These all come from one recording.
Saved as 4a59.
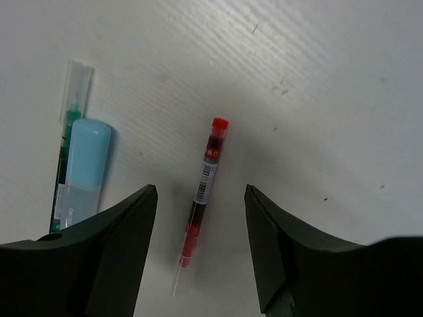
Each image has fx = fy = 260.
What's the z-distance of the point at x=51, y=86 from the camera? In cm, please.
Approximately 16.9 cm.
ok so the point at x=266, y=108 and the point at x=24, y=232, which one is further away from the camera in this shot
The point at x=24, y=232 is more distant.
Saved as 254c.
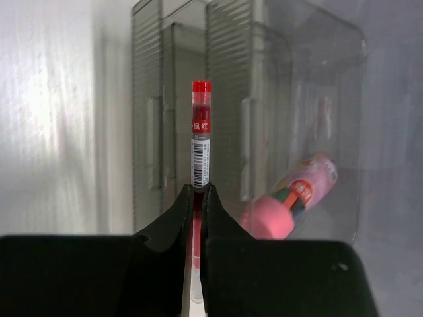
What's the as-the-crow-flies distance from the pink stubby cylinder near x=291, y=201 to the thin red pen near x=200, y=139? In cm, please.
Straight line: 15.1 cm.
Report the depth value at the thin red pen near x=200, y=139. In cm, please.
Depth: 12.8 cm.
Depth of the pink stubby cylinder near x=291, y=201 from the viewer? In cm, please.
The camera is 24.6 cm from the pink stubby cylinder near x=291, y=201.
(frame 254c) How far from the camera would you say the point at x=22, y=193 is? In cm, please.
Roughly 22.7 cm.
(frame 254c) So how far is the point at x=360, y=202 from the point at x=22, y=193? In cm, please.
Best guess: 34.9 cm.
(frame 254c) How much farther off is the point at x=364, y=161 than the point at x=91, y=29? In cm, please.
Around 4.0 cm deeper.
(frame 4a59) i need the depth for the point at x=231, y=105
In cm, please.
16.3 cm or so.
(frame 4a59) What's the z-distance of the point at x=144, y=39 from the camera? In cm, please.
Maybe 15.5 cm.
